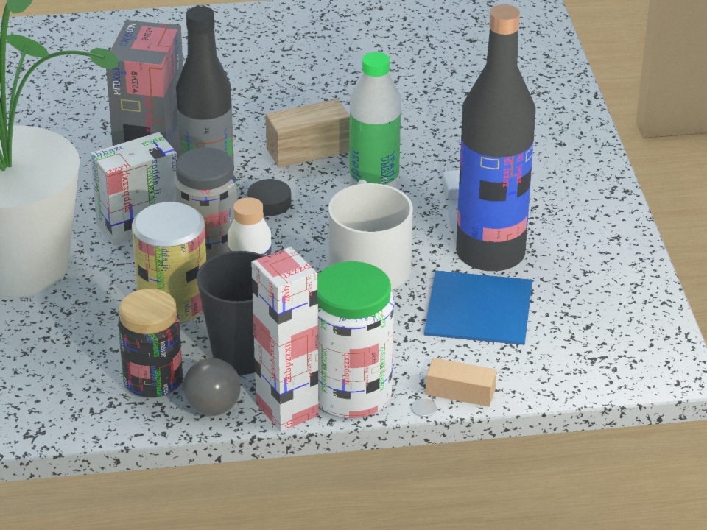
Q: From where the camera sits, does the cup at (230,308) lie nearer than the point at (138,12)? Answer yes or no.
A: yes
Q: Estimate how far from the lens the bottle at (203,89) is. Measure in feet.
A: I'd estimate 7.2 feet.
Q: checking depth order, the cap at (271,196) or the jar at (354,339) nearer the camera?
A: The jar is in front.
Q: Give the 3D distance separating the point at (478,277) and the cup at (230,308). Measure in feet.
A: Straight line: 1.0 feet.
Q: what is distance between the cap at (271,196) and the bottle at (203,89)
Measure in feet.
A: About 0.5 feet apart.
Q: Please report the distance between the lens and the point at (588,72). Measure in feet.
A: Around 8.2 feet.
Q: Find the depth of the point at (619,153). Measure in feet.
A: It's about 7.8 feet away.
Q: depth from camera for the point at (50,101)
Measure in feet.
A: 8.0 feet or so.
